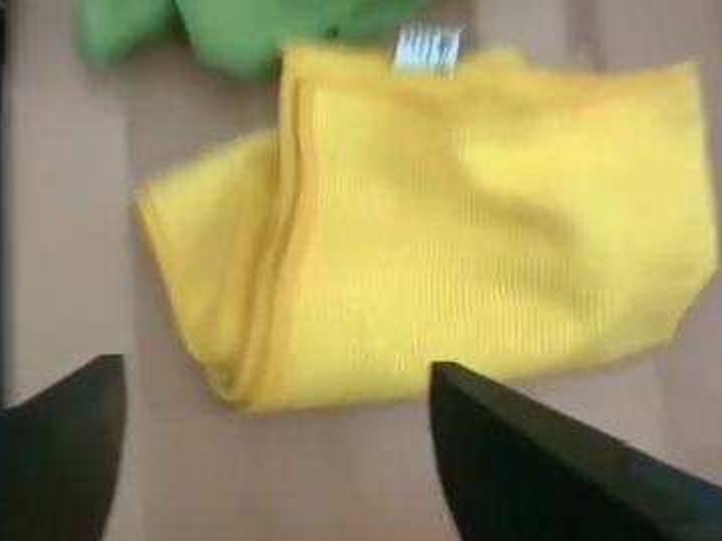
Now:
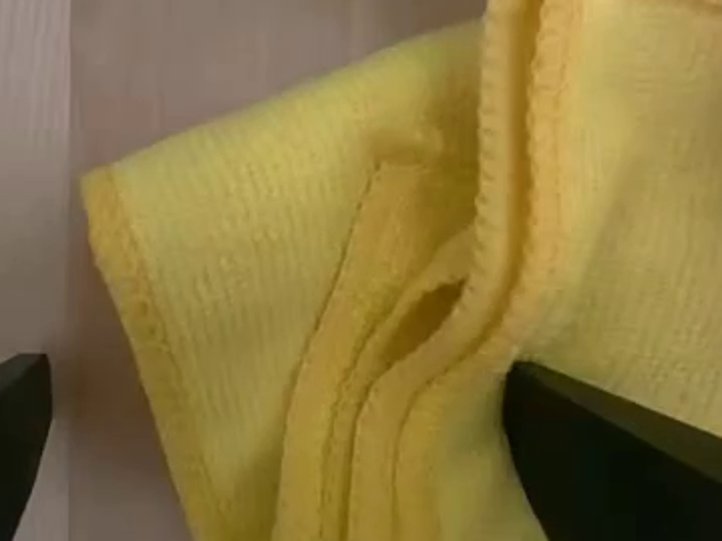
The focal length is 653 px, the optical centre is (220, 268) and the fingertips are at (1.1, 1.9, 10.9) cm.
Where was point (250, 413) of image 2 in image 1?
[206, 287]
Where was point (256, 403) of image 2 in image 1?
[209, 283]
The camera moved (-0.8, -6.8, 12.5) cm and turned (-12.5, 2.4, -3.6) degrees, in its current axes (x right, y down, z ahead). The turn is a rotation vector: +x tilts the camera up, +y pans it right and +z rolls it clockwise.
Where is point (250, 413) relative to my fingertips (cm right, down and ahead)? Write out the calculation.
In image 1: (206, 287)
Lens distortion: small
With the camera's turn undone = (206, 287) rotated by (12.5, -2.4, 3.6) degrees = (181, 141)
Parallax in y = 141 − 413 = -272 px
Pixels from centre = 141 − 268 = -127 px
Depth = (focal length × move down − pixels from centre × move ahead) / parallax = (653 × (-6.8) − (-127) × 12.5) / (-272) = (-4440.4 − (-1587.5)) / (-272) = -2852.9 / (-272) = 10.5 cm
Right of the camera = (x − centre x) × depth / focal length = (250 − 220) × 10.5 / 653 = 0.5 cm
Down from the camera = (y − centre y) × depth / focal length = (413 − 268) × 10.5 / 653 = 2.3 cm
From the fingertips = (right, down, depth) − fingertips = (0.5, 2.3, 10.5) − (1.1, 1.9, 10.9) = (-0.6, 0.4, -0.4) cm
Between the fingers? yes
